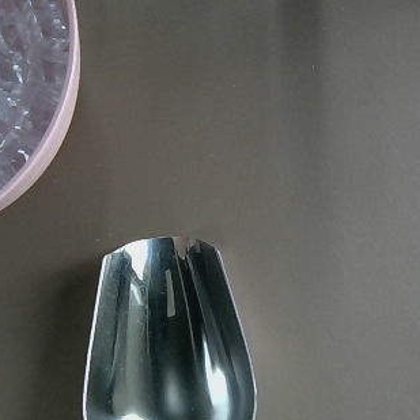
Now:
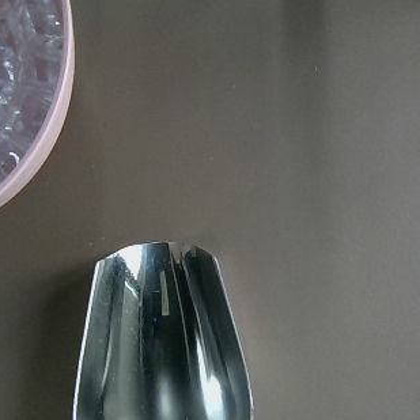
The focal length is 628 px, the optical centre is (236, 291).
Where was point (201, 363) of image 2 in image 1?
[206, 354]
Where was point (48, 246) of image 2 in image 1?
[57, 243]
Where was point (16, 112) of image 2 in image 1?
[25, 112]
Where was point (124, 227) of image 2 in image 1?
[129, 223]
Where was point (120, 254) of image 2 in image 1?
[126, 249]
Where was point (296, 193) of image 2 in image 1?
[296, 188]
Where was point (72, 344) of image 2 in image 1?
[81, 337]
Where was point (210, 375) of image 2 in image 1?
[214, 365]
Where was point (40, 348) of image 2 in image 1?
[50, 341]
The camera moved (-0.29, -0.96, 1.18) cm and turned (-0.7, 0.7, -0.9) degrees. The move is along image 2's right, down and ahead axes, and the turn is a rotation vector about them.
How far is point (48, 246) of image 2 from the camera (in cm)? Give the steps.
In image 1: (57, 243)
Lens distortion: small
Without the rotation = (57, 243) rotated by (0.7, -0.7, 0.9) degrees = (49, 232)
Shift in y = 232 - 246 = -14 px
Pixels from centre = 232 - 291 = -59 px
Depth = (focal length * move down - pixels from centre * move ahead) / shift = (628 * (-0.96) - (-59) * 1.18) / (-14) = (-602.88 - (-69.62)) / (-14) = -533.26 / (-14) = 38.1 cm
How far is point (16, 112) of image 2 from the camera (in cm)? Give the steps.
In image 1: (25, 112)
Lens distortion: small
Without the rotation = (25, 112) rotated by (0.7, -0.7, 0.9) degrees = (19, 100)
Shift in y = 100 - 112 = -12 px
Pixels from centre = 100 - 291 = -191 px
Depth = (focal length * move down - pixels from centre * move ahead) / shift = (628 * (-0.96) - (-191) * 1.18) / (-12) = (-602.88 - (-225.38)) / (-12) = -377.5 / (-12) = 31.5 cm
